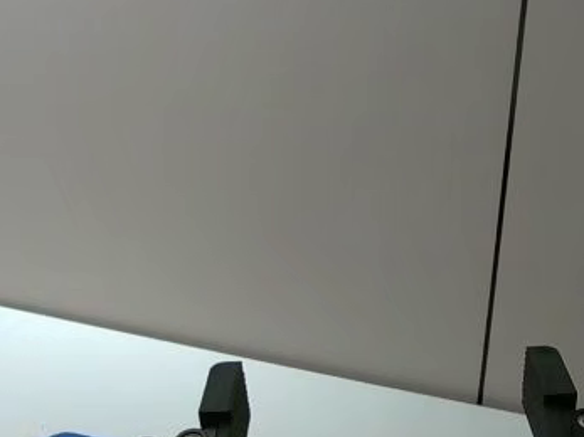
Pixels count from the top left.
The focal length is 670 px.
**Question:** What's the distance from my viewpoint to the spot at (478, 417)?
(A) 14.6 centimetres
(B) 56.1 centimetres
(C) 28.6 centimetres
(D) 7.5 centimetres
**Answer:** B

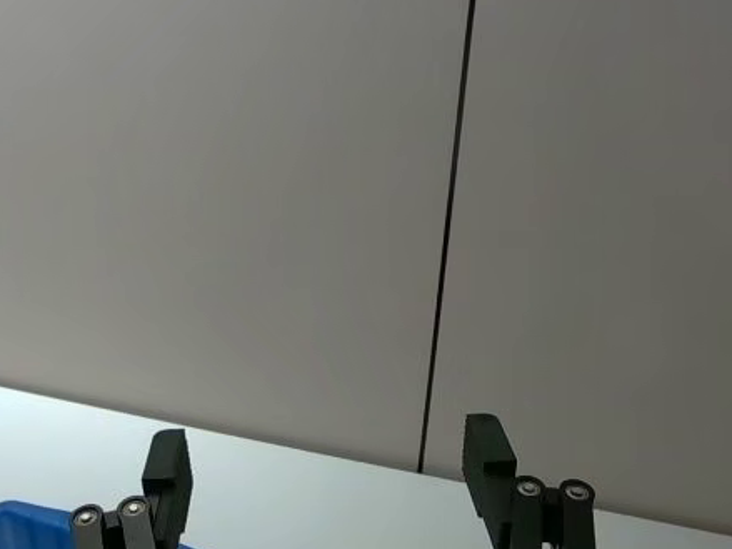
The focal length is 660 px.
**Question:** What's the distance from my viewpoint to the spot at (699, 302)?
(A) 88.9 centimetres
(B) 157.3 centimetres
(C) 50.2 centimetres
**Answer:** C

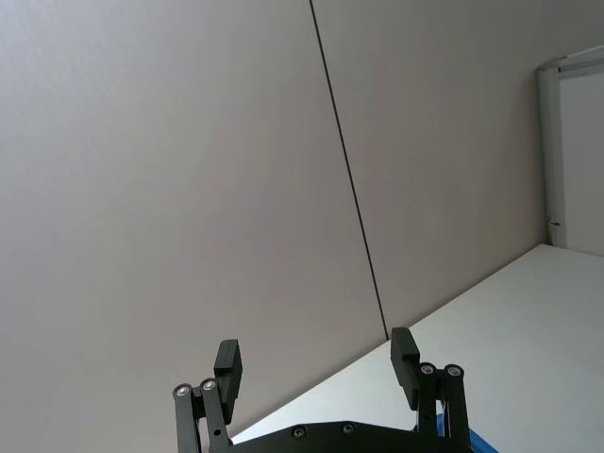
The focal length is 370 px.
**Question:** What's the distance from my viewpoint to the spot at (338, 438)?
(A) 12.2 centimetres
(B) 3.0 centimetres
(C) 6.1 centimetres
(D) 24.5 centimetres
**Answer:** A

